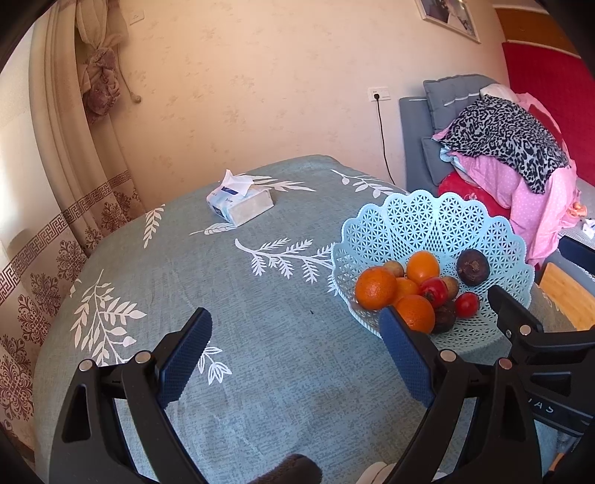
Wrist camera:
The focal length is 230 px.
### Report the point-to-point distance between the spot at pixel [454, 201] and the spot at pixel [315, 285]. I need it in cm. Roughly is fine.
That's roughly 21 cm.

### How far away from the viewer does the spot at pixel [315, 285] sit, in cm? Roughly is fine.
The depth is 26 cm.

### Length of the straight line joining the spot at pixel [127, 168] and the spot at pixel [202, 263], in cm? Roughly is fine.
Looks like 98 cm.

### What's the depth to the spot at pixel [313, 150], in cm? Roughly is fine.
Depth: 122 cm.

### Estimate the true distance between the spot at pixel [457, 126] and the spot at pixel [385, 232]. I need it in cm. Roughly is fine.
Around 141 cm, point to point.

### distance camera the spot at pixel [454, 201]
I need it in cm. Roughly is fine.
The camera is 24 cm from the spot at pixel [454, 201].

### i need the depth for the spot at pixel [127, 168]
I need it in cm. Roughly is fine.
Its depth is about 89 cm.

